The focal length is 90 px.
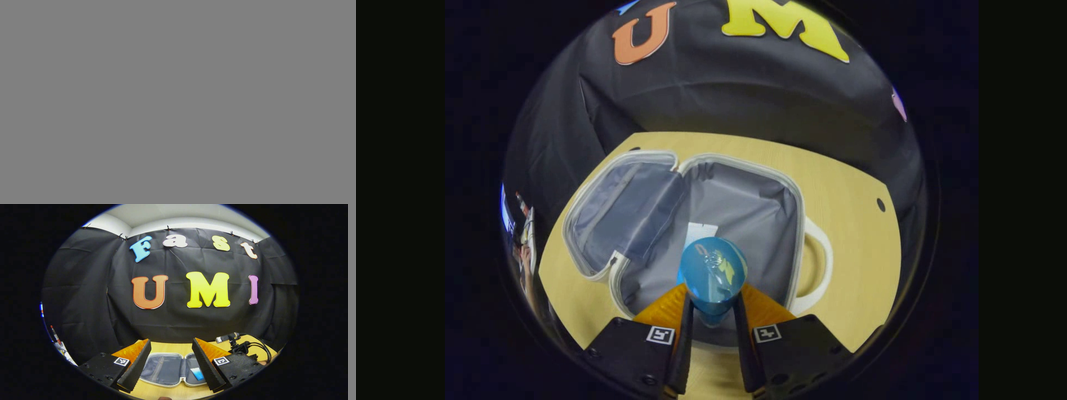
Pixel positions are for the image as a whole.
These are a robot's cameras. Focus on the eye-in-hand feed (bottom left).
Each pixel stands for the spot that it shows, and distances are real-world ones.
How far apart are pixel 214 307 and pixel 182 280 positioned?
303 millimetres

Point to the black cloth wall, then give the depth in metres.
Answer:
(174, 318), 0.588 metres

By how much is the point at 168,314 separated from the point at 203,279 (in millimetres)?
368

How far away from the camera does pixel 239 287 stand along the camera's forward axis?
1.630 feet

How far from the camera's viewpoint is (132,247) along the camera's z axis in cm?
60.1

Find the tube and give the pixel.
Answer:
[197, 373]

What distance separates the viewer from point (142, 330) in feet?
2.073

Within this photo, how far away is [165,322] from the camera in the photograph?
0.599m

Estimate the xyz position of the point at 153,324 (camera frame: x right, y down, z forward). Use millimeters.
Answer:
(-154, 183, 613)

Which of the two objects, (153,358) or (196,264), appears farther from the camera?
(196,264)

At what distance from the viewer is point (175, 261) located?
0.577 meters

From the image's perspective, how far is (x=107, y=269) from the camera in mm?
558

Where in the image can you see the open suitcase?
(166, 370)

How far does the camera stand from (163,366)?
1.015ft

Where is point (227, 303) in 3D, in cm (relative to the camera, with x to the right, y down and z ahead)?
(37.7, 0.9, 51.8)

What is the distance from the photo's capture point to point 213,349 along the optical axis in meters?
0.092

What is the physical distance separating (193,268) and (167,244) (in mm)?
345

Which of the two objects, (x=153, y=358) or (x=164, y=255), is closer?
(x=153, y=358)

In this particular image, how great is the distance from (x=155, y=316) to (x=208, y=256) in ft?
2.164

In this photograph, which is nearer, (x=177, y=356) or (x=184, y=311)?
(x=177, y=356)
